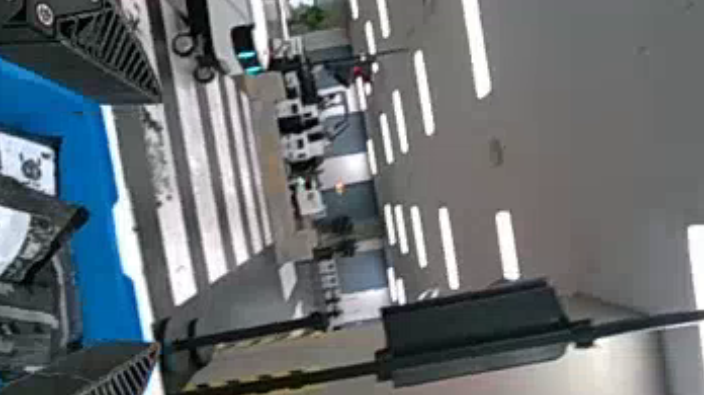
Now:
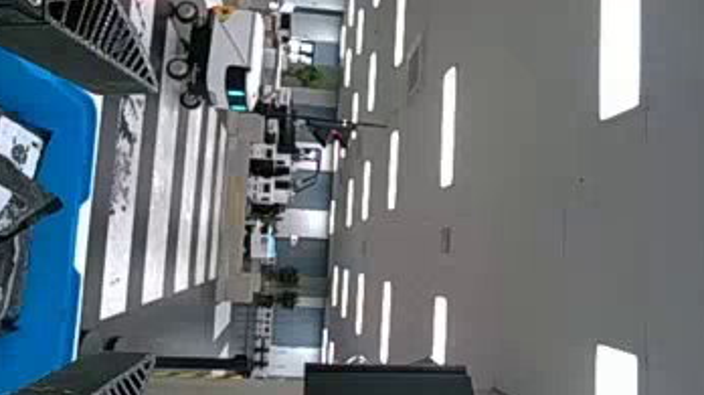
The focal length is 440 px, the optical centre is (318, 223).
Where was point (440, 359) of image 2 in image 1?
[514, 275]
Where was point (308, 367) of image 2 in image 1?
[384, 311]
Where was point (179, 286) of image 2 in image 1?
[240, 259]
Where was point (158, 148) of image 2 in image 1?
[186, 131]
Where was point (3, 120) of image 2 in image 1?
[1, 137]
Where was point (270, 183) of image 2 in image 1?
[302, 138]
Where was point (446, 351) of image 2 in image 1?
[519, 265]
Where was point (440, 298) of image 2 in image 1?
[501, 213]
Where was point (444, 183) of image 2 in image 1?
[481, 93]
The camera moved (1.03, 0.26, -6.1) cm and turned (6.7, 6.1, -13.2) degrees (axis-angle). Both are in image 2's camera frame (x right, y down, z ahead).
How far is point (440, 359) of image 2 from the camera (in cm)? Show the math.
Same point in image 1: (514, 275)
Lens distortion: small
Corrected for the turn = (514, 275) rotated by (-6.7, -6.1, 13.2) degrees = (442, 363)
Parallax in y = 363 - 359 = 4 px, too small to triangulate
Depth: about 445.2 cm
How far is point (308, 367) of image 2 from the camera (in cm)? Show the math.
Same point in image 1: (384, 311)
Lens distortion: small
Corrected for the turn = (384, 311) rotated by (-6.7, -6.1, 13.2) degrees = (310, 373)
Parallax in y = 373 - 367 = 6 px, too small to triangulate
Depth: about 184.7 cm
